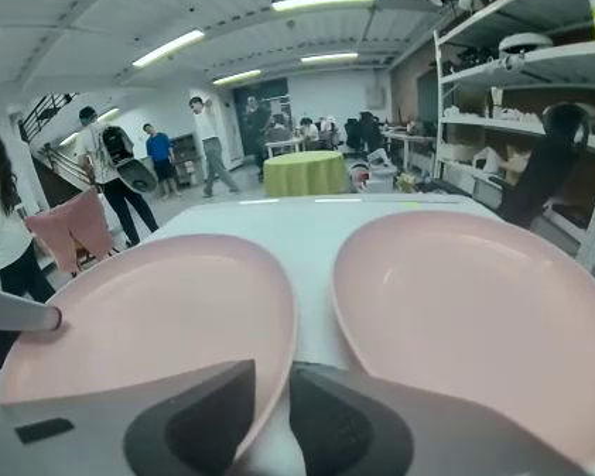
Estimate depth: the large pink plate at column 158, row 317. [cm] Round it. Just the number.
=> 13
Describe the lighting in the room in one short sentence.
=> The room is brightly lit by long fluorescent ceiling lights.
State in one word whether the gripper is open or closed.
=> Closed
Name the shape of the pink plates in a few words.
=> Rounded oval
